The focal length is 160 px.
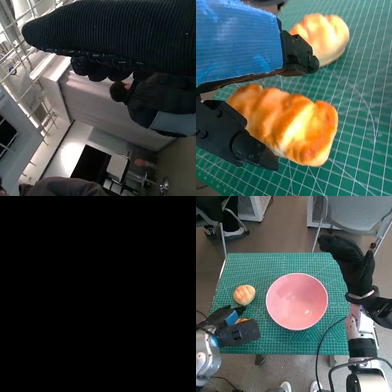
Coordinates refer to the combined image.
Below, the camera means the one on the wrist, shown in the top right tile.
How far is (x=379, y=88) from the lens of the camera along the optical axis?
0.18 meters

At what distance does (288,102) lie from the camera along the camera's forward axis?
143 mm

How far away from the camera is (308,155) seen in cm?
11.7

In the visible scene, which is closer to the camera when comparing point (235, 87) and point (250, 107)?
point (250, 107)

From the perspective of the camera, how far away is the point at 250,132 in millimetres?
142

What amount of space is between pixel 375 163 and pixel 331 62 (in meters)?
0.12

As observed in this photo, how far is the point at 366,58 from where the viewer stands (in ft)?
0.67

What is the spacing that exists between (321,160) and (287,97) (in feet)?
0.20

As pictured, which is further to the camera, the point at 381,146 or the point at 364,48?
the point at 364,48

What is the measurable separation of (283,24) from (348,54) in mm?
148

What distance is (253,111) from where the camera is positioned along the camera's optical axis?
14.4cm

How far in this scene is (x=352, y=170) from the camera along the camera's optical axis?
0.447 ft

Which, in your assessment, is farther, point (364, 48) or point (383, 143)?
point (364, 48)

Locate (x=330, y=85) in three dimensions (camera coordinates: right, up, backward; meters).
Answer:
(0.043, 0.014, -0.192)

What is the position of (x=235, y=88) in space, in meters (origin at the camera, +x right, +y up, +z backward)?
(-0.084, 0.013, -0.225)

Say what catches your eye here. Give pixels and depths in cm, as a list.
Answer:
- soft golden bread roll [286,125]: 12.6 cm

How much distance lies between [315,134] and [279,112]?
0.04 m

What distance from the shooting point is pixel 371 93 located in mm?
175
